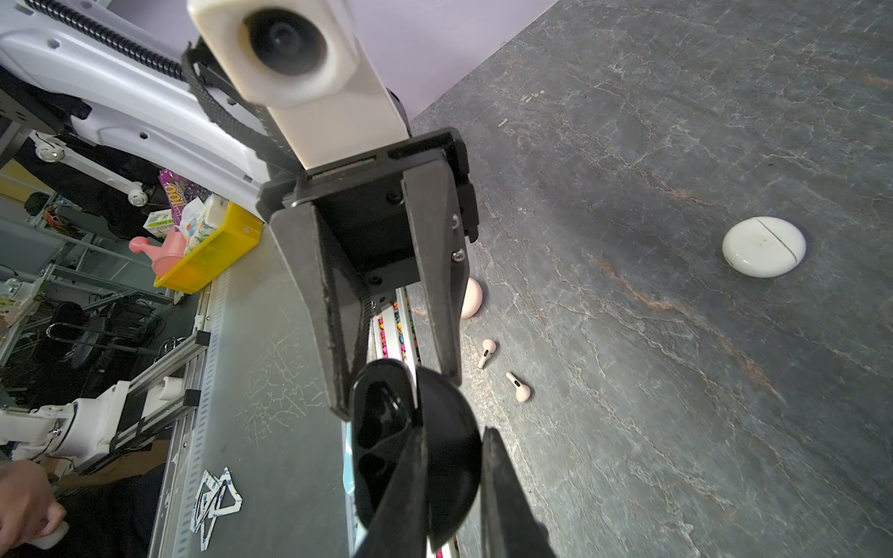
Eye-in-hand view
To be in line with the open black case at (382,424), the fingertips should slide 2 cm to the left.
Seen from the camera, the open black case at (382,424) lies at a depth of 10 cm.
